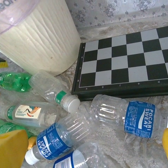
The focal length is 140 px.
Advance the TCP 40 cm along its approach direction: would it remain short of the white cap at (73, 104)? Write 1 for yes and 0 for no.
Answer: 0
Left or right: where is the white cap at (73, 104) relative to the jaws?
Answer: left
